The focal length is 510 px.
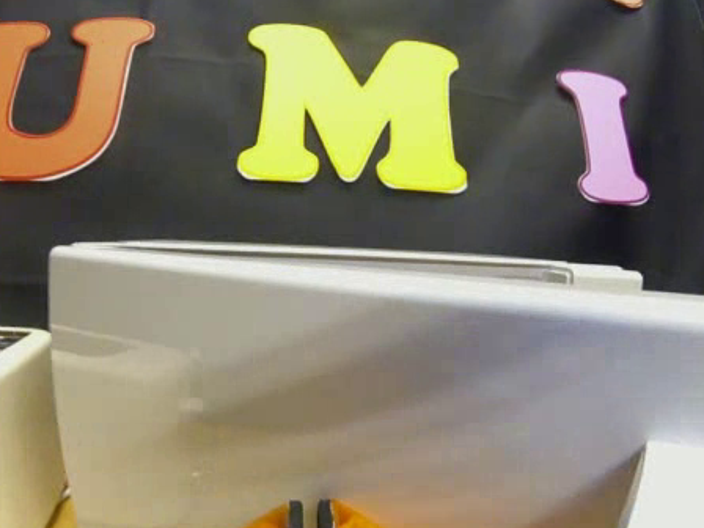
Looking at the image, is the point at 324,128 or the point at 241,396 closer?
the point at 241,396

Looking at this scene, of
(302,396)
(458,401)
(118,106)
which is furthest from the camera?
(118,106)

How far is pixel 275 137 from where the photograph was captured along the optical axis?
2.244 ft

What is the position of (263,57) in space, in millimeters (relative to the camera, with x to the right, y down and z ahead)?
(-128, -353, 685)

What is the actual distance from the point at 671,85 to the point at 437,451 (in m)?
1.136

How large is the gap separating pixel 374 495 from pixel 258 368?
6.0cm

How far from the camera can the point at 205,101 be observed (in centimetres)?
65.8

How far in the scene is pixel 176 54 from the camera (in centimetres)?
64.8

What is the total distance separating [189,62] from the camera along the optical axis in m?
0.653

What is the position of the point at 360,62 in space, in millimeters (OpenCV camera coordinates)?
(17, -357, 725)

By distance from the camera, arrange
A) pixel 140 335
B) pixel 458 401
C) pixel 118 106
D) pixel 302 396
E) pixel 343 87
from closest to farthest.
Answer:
pixel 458 401 < pixel 302 396 < pixel 140 335 < pixel 118 106 < pixel 343 87

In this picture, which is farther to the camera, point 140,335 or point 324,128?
point 324,128

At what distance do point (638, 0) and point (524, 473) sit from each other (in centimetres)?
123.4

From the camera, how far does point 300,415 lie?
152 mm

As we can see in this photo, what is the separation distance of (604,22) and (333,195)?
29.07 inches

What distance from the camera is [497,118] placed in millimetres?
770

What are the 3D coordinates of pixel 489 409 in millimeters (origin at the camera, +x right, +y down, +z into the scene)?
(37, 43, 124)

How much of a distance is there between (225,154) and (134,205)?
0.147 m

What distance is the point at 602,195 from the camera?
788 millimetres

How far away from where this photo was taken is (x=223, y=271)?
0.167 m

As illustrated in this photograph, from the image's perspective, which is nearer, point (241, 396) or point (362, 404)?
point (362, 404)

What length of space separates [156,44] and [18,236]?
37.1 centimetres

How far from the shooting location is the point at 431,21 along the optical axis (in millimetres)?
760
